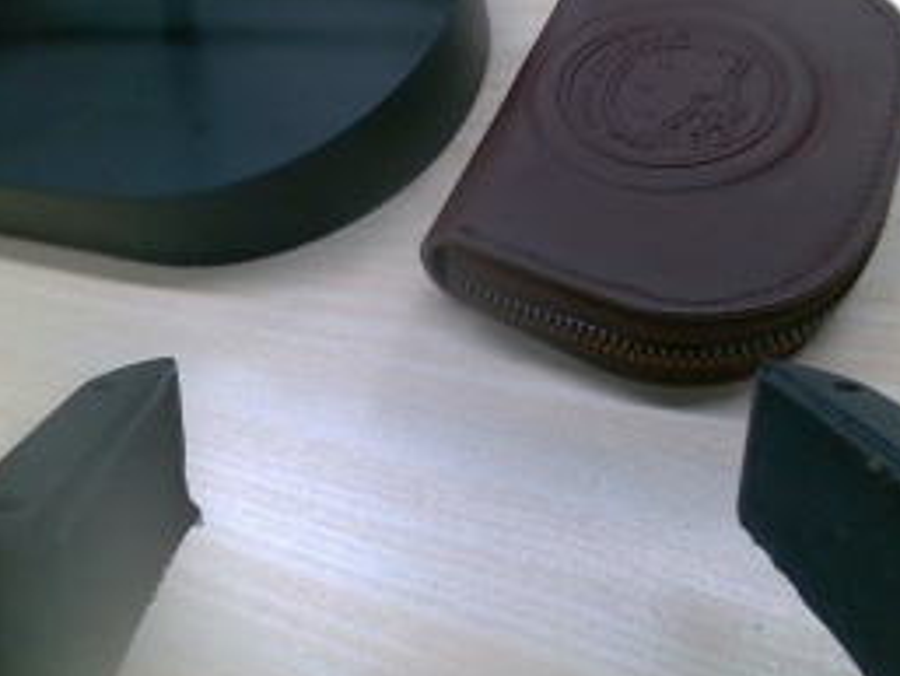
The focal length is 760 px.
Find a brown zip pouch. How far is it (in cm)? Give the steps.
Position in the image: (656, 229)
Edges: (520, 72), (871, 248)
Size in pixels = √((871 − 520)² + (248 − 72)²) = 393 px
Actual size ≈ 8.5 cm
Depth = focal length × actual size / size in pixels = 760 × 8.5 / 393 = 16.4 cm
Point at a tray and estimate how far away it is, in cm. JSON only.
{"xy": [187, 92], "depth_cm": 24.9}
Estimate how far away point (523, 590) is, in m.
0.148
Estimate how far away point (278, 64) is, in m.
0.244
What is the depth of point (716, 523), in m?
0.145
